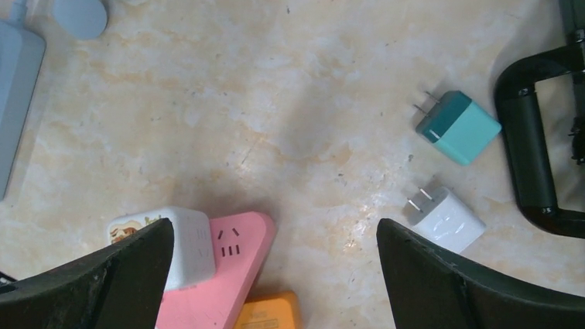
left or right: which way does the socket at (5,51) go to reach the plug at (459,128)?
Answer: Right.
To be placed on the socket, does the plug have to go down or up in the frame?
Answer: Up.
